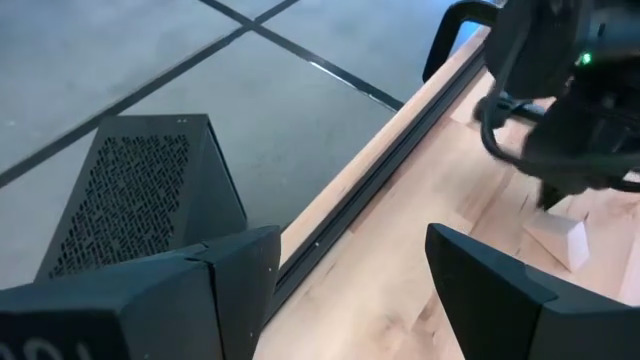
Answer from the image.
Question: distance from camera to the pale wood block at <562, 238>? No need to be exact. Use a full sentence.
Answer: From the viewpoint of this photo, the pale wood block at <562, 238> is 32 centimetres away.

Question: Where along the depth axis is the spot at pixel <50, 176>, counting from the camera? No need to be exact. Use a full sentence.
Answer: The spot at pixel <50, 176> has a depth from the camera of 133 centimetres.

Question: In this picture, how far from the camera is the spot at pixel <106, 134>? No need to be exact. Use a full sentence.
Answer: The range from the camera to the spot at pixel <106, 134> is 72 centimetres.

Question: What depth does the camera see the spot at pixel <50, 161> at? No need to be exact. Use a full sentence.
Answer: From where the picture was taken, the spot at pixel <50, 161> is about 137 centimetres away.

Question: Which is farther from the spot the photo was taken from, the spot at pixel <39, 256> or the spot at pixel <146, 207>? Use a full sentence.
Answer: Of the spot at pixel <39, 256> and the spot at pixel <146, 207>, the more remote from the camera is the spot at pixel <39, 256>.

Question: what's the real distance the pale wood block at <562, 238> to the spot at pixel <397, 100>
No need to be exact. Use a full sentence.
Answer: From the pale wood block at <562, 238> to the spot at pixel <397, 100> it is 139 centimetres.

